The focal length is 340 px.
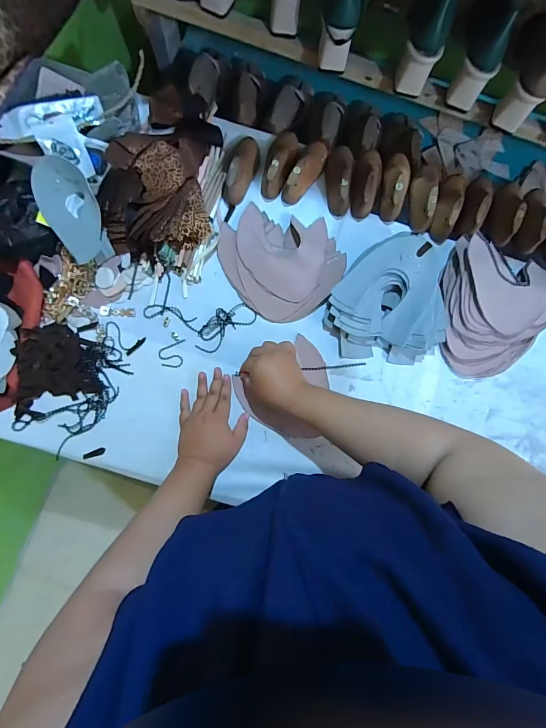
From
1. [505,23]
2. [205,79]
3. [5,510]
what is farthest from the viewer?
[5,510]

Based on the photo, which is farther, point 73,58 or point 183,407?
point 73,58

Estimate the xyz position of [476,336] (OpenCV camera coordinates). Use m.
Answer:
(0.356, -0.048, 0.598)

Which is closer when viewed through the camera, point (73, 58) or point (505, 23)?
point (505, 23)

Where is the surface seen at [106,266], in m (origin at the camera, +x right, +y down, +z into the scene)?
(-0.294, -0.173, 0.606)

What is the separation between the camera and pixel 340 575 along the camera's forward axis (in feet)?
0.78

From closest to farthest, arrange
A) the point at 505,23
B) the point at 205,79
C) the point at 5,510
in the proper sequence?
the point at 505,23 < the point at 205,79 < the point at 5,510

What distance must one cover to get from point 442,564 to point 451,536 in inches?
1.04

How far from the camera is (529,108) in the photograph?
532mm

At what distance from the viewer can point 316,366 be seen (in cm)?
61.9

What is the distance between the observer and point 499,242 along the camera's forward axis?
0.65 m

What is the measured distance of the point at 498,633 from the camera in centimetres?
17.7

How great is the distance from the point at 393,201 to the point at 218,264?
339 mm

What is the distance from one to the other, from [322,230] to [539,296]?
1.305ft

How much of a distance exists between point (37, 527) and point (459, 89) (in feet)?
5.69

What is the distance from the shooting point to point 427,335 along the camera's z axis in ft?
1.92

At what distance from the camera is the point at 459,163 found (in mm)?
836

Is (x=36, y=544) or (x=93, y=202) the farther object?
(x=36, y=544)

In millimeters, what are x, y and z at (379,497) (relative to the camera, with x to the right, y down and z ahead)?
(101, 127, 324)

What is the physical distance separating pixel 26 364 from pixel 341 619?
0.58m

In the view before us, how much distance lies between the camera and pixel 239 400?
23.70 inches

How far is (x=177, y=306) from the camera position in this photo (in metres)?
0.62

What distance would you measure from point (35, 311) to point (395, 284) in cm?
62.5
